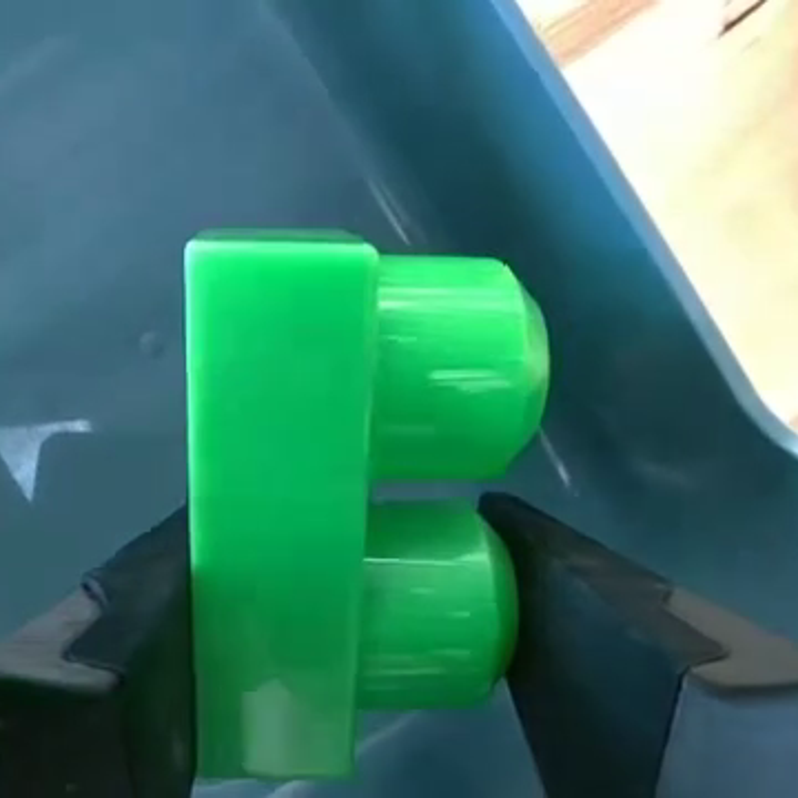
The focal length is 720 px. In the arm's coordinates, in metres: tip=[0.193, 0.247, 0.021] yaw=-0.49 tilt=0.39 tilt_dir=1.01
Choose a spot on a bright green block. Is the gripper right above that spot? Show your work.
Bright green block: at (335, 510)
Going straight down, the gripper lands at: (364, 531)
Error right in the picture: about -0.006 m
Error up in the picture: about 0.006 m
Picture right, in the arm's axes = (cos(yaw), sin(yaw)) = (cos(-0.49), sin(-0.49)) = (0.882, -0.471)
Picture up, in the arm's axes = (-sin(yaw), cos(yaw)) = (0.471, 0.882)
Move = error right * picture right + error up * picture up = -0.006 * (0.882, -0.471) + 0.006 * (0.471, 0.882) = (-0.002, 0.008) m
New position = tip + move = (0.193, 0.247) + (-0.002, 0.008) = (0.191, 0.255) m
Length of the move = sqrt((-0.002)^2 + 0.008^2) = 0.008 m
Lined up (within 0.02 m)? 0.008 < 0.02, so yes
